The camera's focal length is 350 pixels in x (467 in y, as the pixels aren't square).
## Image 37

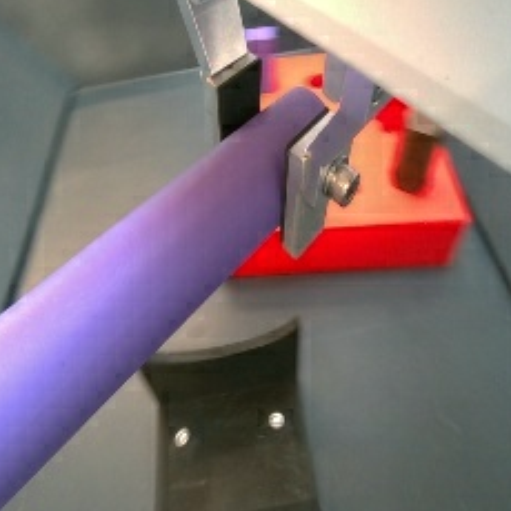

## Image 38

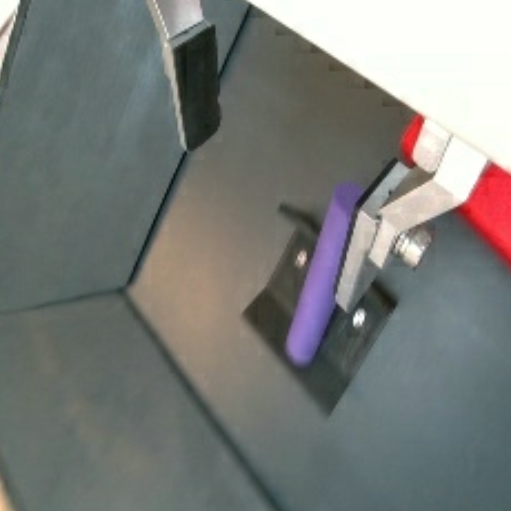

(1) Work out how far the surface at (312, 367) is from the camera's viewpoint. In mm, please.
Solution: 357 millimeters
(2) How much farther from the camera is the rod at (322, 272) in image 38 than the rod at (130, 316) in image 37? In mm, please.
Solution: 180 millimeters
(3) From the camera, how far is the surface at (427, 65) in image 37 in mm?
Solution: 63 millimeters
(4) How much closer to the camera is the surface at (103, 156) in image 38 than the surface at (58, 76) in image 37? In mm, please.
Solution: 105 millimeters
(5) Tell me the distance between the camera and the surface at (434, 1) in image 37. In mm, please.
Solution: 58 millimeters
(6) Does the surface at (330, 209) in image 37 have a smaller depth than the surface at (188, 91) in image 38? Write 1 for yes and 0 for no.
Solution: 0
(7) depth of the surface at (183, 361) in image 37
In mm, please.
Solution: 249 millimeters
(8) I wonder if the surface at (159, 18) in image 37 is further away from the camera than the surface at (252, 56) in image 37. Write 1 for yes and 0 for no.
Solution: 1
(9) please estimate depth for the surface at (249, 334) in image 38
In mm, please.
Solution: 414 millimeters
